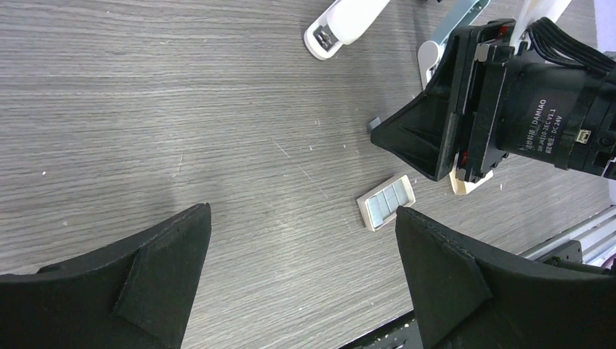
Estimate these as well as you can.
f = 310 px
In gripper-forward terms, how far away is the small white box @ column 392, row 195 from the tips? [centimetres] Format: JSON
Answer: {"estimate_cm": 9.3}
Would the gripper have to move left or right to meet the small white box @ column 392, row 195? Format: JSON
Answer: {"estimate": "right"}
